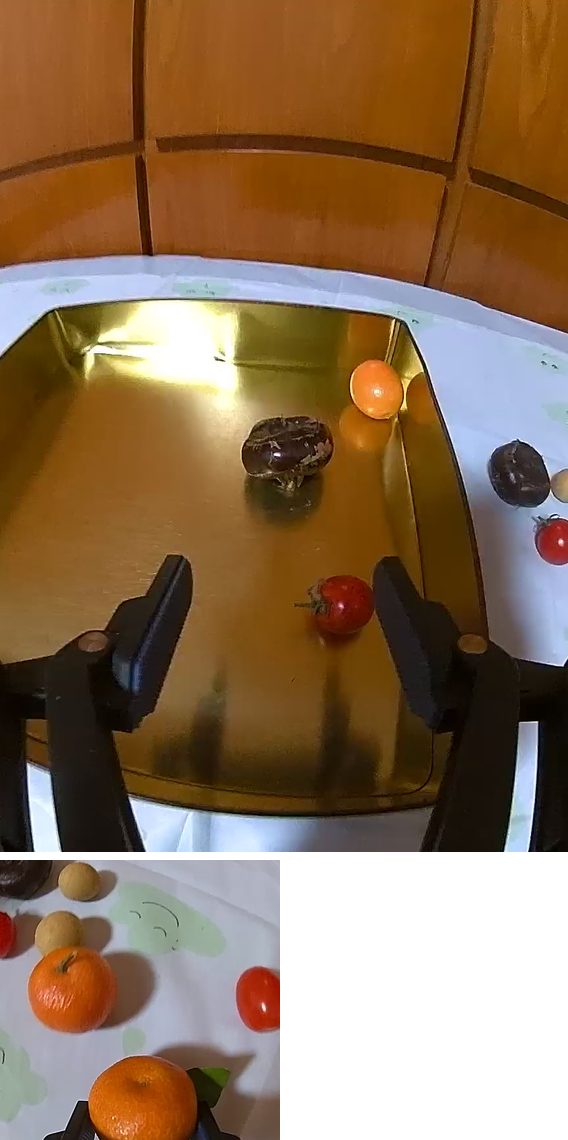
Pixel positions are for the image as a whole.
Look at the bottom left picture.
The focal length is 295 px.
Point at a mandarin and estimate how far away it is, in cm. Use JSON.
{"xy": [143, 1109], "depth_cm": 9.6}
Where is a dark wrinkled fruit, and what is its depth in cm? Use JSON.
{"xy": [19, 867], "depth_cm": 14.9}
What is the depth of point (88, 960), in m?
0.119
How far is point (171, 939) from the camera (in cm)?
15.4
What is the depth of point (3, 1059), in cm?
14.1
